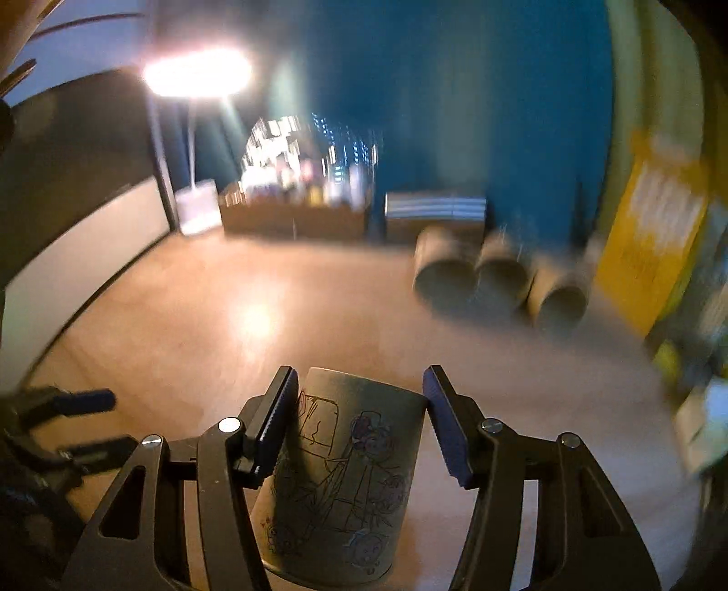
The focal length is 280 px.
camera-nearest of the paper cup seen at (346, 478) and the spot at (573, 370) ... The paper cup seen at (346, 478).
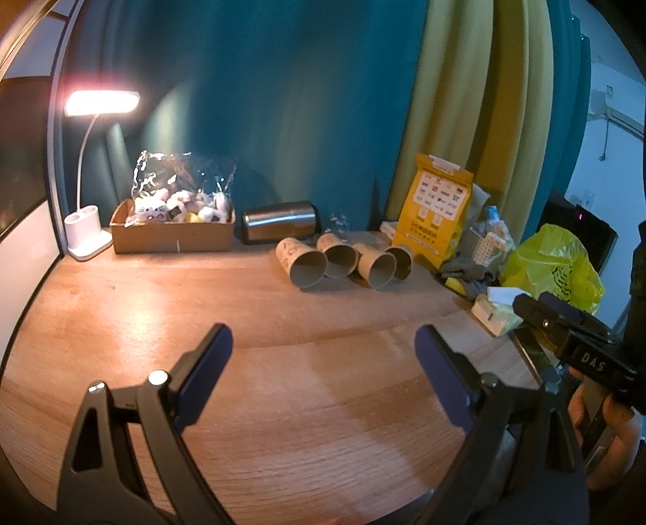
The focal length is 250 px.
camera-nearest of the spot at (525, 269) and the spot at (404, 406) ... The spot at (404, 406).
